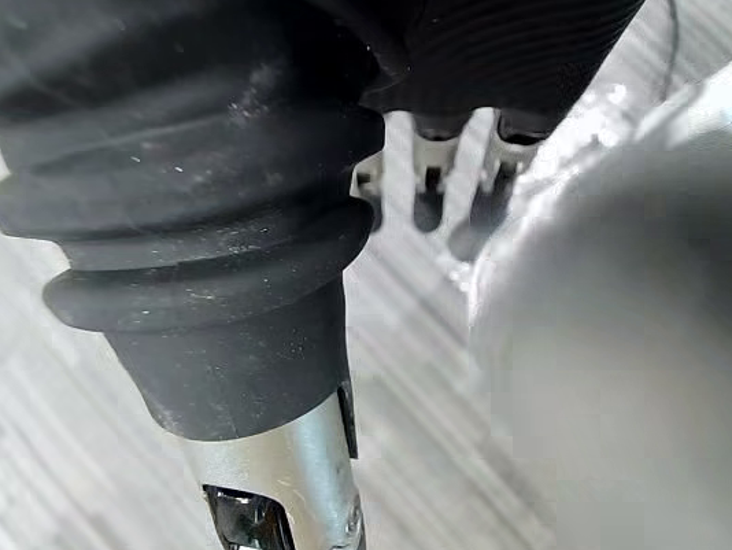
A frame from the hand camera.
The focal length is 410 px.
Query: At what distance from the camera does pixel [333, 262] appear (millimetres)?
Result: It's about 69 mm away.
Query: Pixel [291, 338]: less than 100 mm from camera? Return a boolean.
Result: True
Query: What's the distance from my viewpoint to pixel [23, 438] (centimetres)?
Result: Around 70.5 cm.
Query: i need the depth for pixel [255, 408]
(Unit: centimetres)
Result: 7.1 cm, roughly.
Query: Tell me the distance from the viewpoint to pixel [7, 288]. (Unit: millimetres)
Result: Estimated at 681 mm.
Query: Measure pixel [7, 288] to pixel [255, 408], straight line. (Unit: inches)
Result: approx 32.7 in
